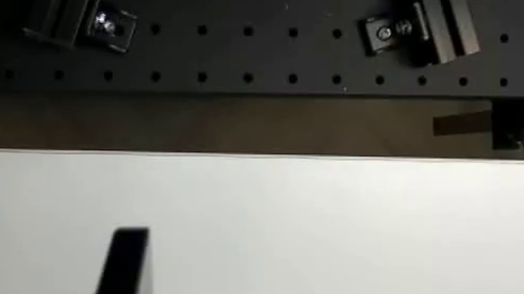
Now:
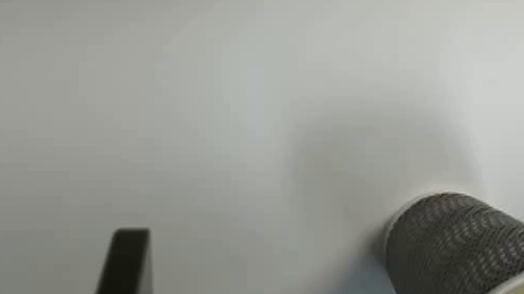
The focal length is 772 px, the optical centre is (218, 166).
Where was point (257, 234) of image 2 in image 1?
out of view
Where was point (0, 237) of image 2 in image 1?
out of view
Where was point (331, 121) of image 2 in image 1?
out of view
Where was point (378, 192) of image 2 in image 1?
out of view
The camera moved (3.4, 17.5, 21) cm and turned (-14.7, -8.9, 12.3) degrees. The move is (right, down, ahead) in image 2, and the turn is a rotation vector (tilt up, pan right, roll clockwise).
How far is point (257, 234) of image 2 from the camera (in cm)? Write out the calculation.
In image 1: out of view, so can't triangulate
Estimated depth ~ 38.6 cm
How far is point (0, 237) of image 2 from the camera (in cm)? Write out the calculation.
In image 1: out of view, so can't triangulate
Estimated depth ~ 37.8 cm
